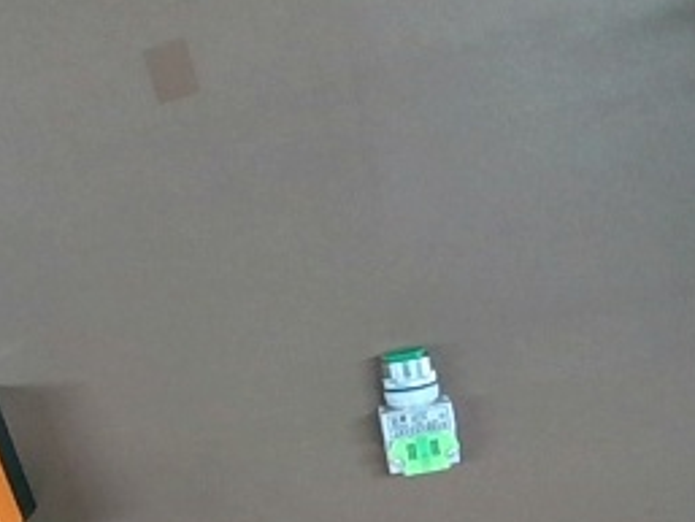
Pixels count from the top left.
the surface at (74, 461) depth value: 55.8 cm
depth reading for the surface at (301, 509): 56.4 cm
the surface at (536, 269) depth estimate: 56.7 cm
